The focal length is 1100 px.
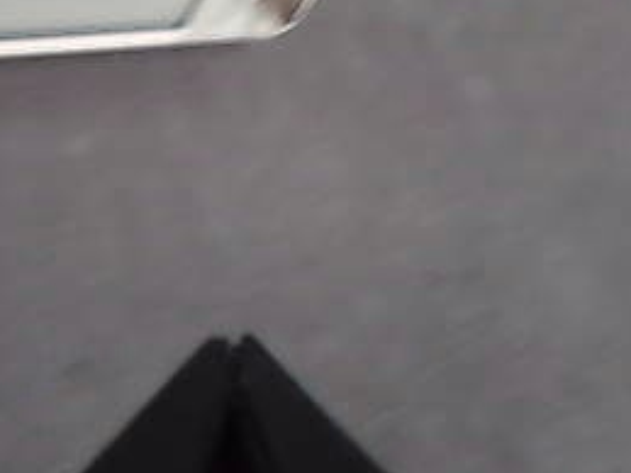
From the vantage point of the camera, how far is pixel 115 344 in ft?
1.47

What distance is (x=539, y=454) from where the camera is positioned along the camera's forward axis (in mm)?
525

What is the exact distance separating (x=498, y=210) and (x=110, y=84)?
0.22 m

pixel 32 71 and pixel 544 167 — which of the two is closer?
pixel 32 71

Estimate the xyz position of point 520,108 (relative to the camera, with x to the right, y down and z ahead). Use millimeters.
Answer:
(117, -74, 643)

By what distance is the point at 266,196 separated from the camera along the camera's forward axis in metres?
0.52

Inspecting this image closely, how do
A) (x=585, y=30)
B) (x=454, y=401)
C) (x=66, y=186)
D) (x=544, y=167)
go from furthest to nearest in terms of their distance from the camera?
1. (x=585, y=30)
2. (x=544, y=167)
3. (x=454, y=401)
4. (x=66, y=186)

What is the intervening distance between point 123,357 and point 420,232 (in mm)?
178

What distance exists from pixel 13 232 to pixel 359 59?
23.3 cm

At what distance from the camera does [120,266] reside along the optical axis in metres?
0.47

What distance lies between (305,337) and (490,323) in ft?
0.35

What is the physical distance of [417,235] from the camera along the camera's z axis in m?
0.56

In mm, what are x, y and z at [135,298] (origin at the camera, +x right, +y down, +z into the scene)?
(-76, 26, 463)

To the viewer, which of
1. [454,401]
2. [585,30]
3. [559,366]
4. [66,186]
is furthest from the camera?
[585,30]

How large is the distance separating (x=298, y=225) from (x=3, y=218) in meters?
0.14

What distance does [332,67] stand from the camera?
589 millimetres

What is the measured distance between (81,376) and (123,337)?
0.03 metres

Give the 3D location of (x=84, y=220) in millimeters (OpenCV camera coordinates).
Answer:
(-99, -7, 470)

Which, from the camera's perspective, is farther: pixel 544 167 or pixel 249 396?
pixel 544 167

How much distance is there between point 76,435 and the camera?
0.42 metres

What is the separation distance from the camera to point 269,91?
21.94 inches

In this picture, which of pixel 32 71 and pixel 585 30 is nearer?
pixel 32 71

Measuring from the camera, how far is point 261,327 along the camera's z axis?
48.7cm
